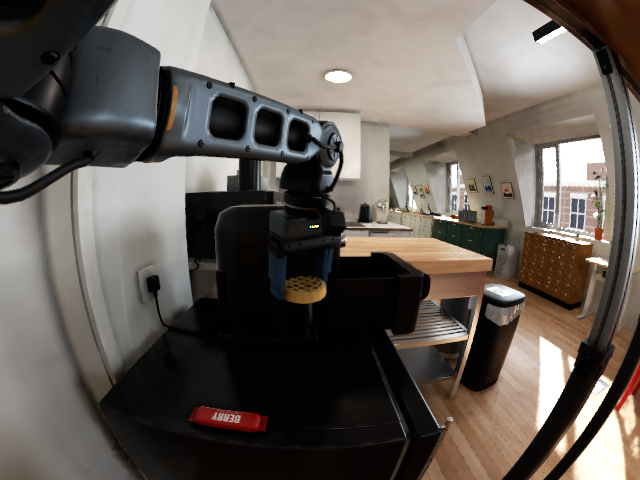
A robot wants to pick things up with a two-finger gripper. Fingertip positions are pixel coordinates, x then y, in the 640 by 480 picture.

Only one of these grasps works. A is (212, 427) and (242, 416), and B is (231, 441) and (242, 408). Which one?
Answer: B

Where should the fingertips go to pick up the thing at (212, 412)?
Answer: [[224, 436], [232, 409]]

